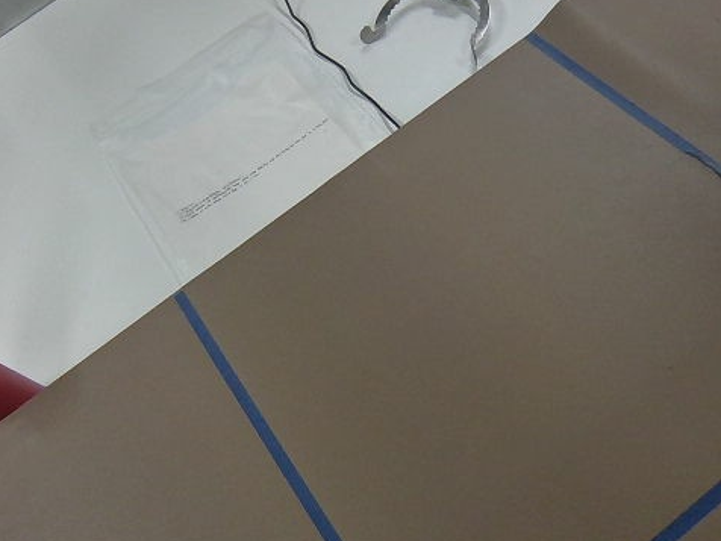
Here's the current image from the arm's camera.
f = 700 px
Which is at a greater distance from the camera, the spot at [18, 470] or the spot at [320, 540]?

The spot at [18, 470]

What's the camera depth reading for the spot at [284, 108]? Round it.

Around 34 inches

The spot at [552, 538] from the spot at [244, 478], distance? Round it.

Around 9 inches

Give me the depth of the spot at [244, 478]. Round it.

Around 21 inches

